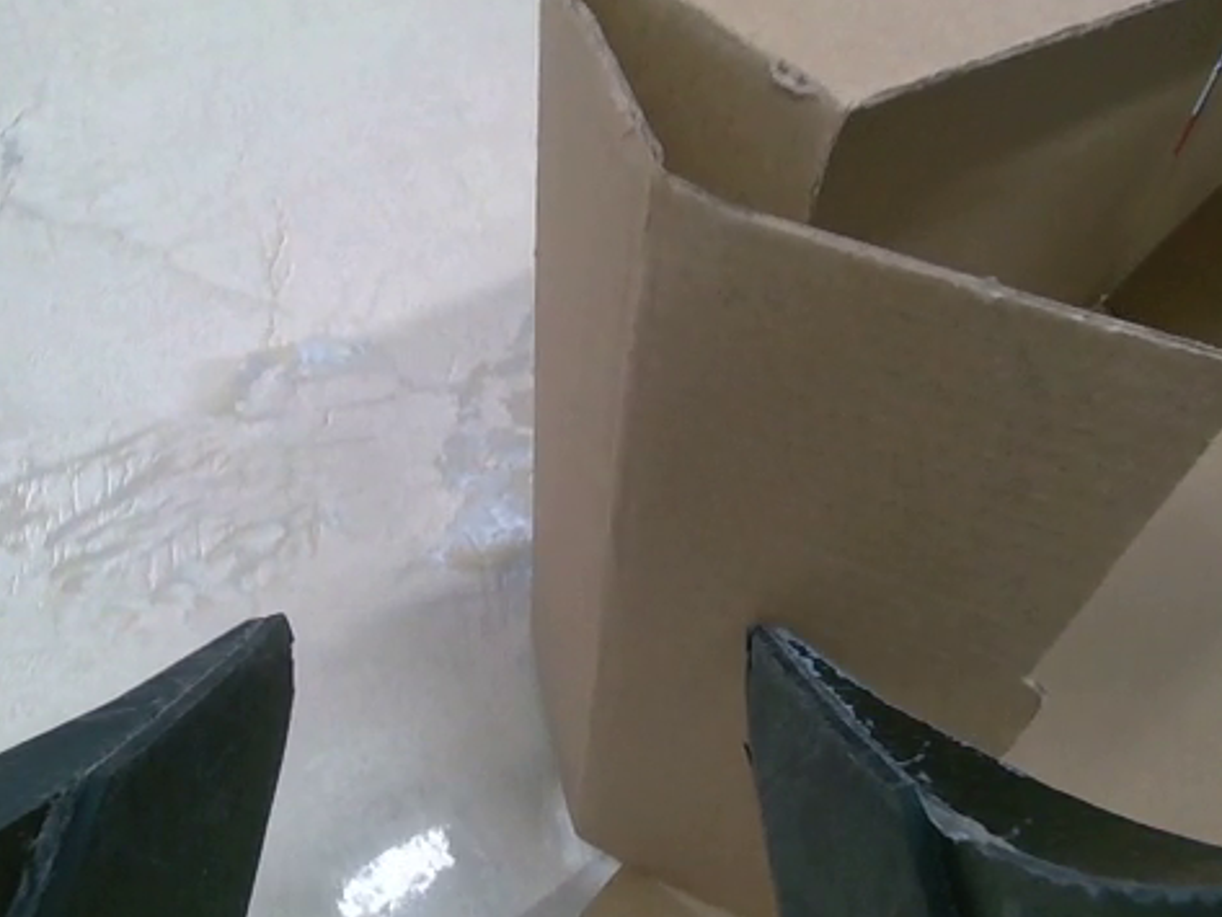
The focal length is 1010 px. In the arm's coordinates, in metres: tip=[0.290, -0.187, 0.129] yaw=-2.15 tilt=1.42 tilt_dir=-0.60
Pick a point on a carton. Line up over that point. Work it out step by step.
Carton: pixel (897, 337)
Spot straight below the gripper: (474, 840)
Gap right in the image ~ 0.034 m
Gap up in the image ~ 0.010 m
Image right, in the arm's axes = (cos(yaw), sin(yaw)) = (cos(-2.15), sin(-2.15)) = (-0.547, -0.837)
Image up, in the arm's axes = (-sin(yaw), cos(yaw)) = (0.837, -0.547)
Move = gap right * image right + gap up * image up = 0.034 * (-0.547, -0.837) + 0.010 * (0.837, -0.547) = (-0.010, -0.034) m
Target = tip + move = (0.290, -0.187) + (-0.010, -0.034) = (0.280, -0.221) m
Length of the move = sqrt((-0.010)**2 + (-0.034)**2) = 0.035 m
Lined up before the move (within 0.02 m)? 0.035 >= 0.02, so no
